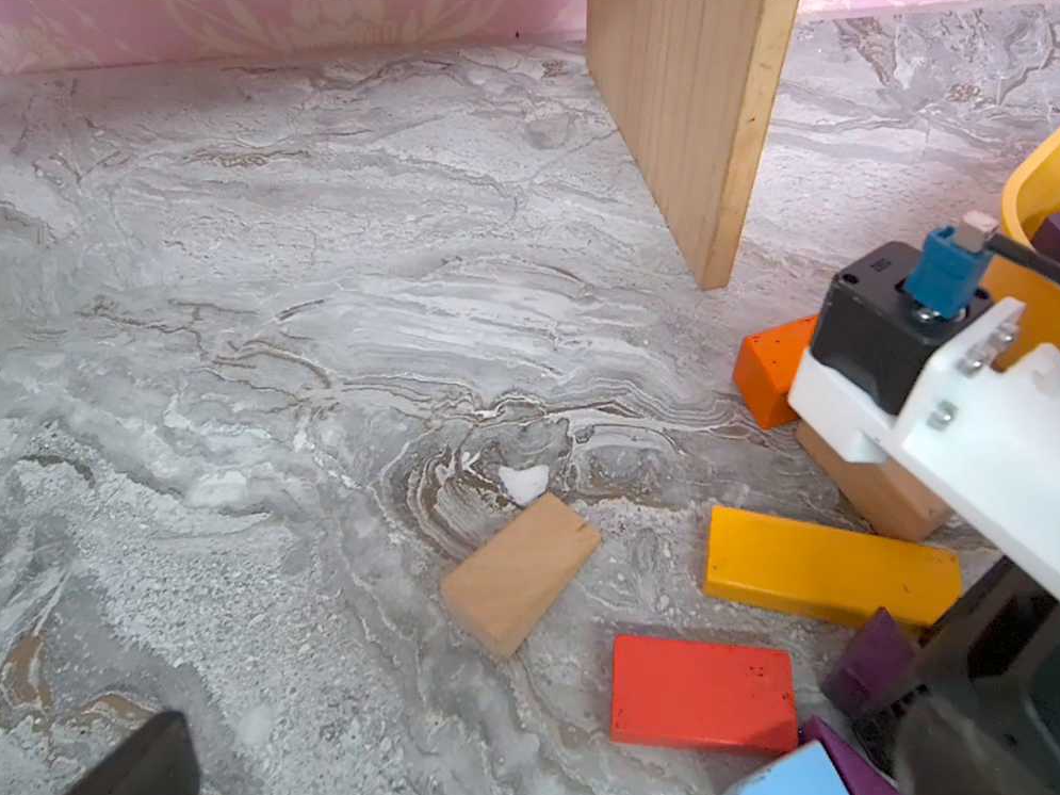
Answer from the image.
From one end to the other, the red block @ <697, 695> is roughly 0.06 metres.
